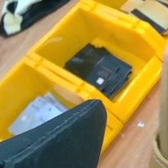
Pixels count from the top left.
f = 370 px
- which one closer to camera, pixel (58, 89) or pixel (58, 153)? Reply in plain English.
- Pixel (58, 153), by the look of it.
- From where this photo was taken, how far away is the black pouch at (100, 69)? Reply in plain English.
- The camera is 60.2 cm from the black pouch at (100, 69).
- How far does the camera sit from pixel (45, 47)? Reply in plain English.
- Roughly 60.3 cm.
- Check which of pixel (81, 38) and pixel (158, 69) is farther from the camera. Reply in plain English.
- The farther one is pixel (81, 38).
